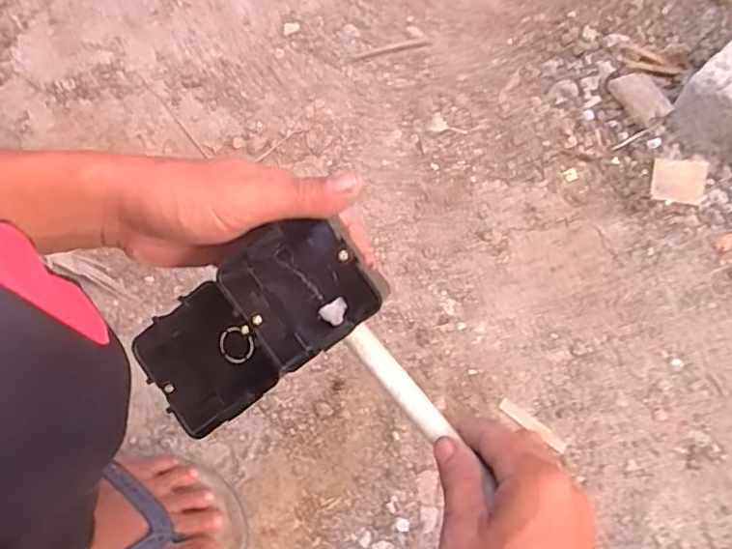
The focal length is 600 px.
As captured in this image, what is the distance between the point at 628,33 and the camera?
832 mm

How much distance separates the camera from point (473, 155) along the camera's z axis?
0.748 m

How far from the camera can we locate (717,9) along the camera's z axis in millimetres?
853

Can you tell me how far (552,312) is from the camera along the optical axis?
656mm

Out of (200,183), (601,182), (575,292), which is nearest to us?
(200,183)

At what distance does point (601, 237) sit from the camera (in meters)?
0.700

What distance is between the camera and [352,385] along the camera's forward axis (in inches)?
24.28

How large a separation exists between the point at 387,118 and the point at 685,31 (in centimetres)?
43.5

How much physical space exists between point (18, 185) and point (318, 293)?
6.56 inches

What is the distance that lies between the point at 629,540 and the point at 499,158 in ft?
1.448

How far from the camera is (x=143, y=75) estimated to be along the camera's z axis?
0.788 meters

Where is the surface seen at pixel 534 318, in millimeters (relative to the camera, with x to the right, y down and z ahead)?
(183, 48, 654)

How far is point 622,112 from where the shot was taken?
763mm

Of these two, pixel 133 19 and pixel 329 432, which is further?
pixel 133 19

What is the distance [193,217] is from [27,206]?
0.085 meters

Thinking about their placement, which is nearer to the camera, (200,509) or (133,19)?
(200,509)

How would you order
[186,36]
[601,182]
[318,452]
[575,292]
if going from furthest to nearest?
[186,36] → [601,182] → [575,292] → [318,452]

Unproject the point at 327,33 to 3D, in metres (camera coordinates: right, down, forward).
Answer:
(-0.052, -0.331, 0.826)

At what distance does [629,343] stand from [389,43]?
19.50 inches

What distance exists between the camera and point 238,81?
79.0 centimetres

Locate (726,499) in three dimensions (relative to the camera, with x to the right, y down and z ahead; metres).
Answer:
(0.346, 0.216, 0.578)

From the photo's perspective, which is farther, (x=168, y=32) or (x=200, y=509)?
(x=168, y=32)

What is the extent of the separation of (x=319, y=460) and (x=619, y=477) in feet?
0.960
